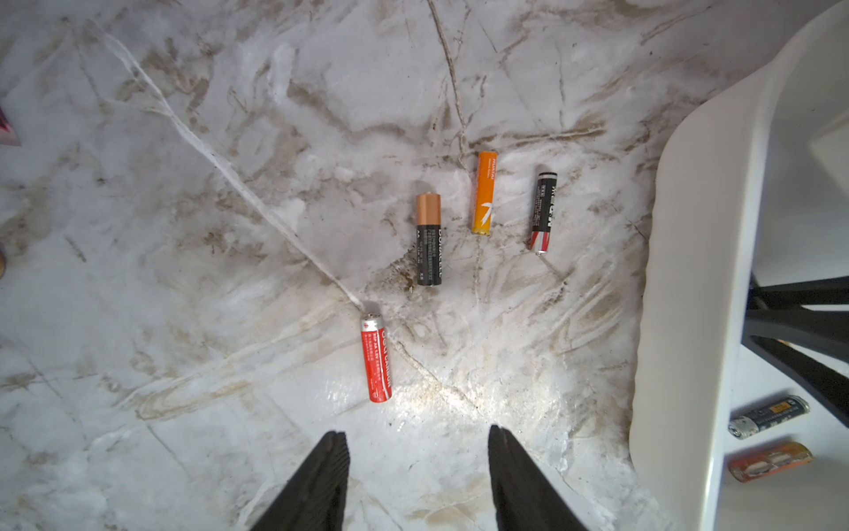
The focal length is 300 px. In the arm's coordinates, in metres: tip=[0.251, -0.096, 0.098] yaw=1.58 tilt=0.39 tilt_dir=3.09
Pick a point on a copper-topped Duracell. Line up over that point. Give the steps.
Copper-topped Duracell: at (429, 209)
Going straight down, the gripper lands at: (416, 351)
Offset right in the picture ≈ 0.007 m
Offset up in the picture ≈ 0.080 m
Picture right, in the arm's axes = (cos(yaw), sin(yaw)) = (cos(1.58), sin(1.58)) = (-0.009, 1.000)
Picture up, in the arm's axes = (-sin(yaw), cos(yaw)) = (-1.000, -0.009)
Move = offset right * picture right + offset up * picture up = 0.007 * (-0.009, 1.000) + 0.080 * (-1.000, -0.009) = (-0.080, 0.006) m
New position = tip + move = (0.251, -0.096) + (-0.080, 0.006) = (0.171, -0.090) m
Length of the move = sqrt((-0.080)^2 + 0.006^2) = 0.080 m
Already lined up (within 0.02 m)? 0.080 >= 0.02, so no
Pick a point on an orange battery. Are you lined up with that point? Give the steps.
Orange battery: at (487, 157)
Going straight down, the gripper lands at: (416, 351)
Offset right in the picture ≈ 0.040 m
Offset up in the picture ≈ 0.107 m
Picture right, in the arm's axes = (cos(yaw), sin(yaw)) = (cos(1.58), sin(1.58)) = (-0.009, 1.000)
Picture up, in the arm's axes = (-sin(yaw), cos(yaw)) = (-1.000, -0.009)
Move = offset right * picture right + offset up * picture up = 0.040 * (-0.009, 1.000) + 0.107 * (-1.000, -0.009) = (-0.107, 0.039) m
New position = tip + move = (0.251, -0.096) + (-0.107, 0.039) = (0.144, -0.057) m
Length of the move = sqrt((-0.107)^2 + 0.039^2) = 0.114 m
Lined up (within 0.02 m)? 0.114 >= 0.02, so no
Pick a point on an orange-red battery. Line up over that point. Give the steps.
Orange-red battery: at (376, 352)
Going straight down, the gripper lands at: (416, 351)
Offset right in the picture ≈ -0.024 m
Offset up in the picture ≈ 0.002 m
Picture right, in the arm's axes = (cos(yaw), sin(yaw)) = (cos(1.58), sin(1.58)) = (-0.009, 1.000)
Picture up, in the arm's axes = (-sin(yaw), cos(yaw)) = (-1.000, -0.009)
Move = offset right * picture right + offset up * picture up = -0.024 * (-0.009, 1.000) + 0.002 * (-1.000, -0.009) = (-0.002, -0.024) m
New position = tip + move = (0.251, -0.096) + (-0.002, -0.024) = (0.249, -0.120) m
Length of the move = sqrt((-0.002)^2 + (-0.024)^2) = 0.024 m
Already lined up (within 0.02 m)? 0.024 >= 0.02, so no
